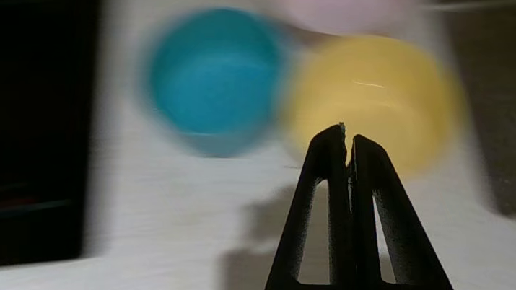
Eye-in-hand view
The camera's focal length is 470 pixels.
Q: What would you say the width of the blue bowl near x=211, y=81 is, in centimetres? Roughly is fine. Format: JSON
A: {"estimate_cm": 12}
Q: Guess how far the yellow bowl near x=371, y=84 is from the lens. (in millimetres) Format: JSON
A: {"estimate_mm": 406}
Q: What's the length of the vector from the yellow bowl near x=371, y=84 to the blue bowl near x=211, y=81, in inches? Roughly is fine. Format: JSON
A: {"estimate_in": 5}
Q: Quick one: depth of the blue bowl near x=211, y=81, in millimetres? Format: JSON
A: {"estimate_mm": 406}
